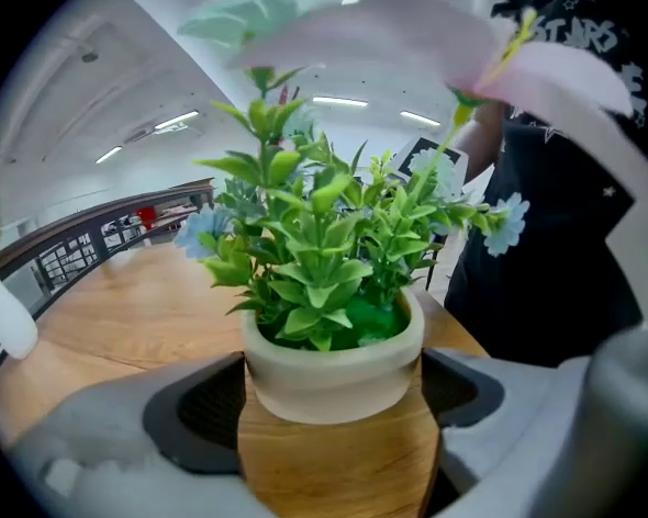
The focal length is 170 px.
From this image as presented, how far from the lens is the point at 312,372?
0.076 meters

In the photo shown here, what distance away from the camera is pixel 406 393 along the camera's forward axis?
0.098m

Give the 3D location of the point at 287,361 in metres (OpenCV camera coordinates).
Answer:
(-0.020, 0.055, 0.079)

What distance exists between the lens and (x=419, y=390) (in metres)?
0.099

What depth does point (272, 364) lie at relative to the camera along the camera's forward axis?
0.266 feet

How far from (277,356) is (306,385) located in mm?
24

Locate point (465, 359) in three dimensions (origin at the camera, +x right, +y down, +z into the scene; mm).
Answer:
(81, 57, 67)

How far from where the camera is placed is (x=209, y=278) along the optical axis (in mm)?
257

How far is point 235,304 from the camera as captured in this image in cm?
19.9

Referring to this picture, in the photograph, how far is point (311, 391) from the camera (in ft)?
0.256

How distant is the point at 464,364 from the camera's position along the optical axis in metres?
0.062

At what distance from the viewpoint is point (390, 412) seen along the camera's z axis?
0.088 meters

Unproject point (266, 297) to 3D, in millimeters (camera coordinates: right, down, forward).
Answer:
(-39, 26, 106)
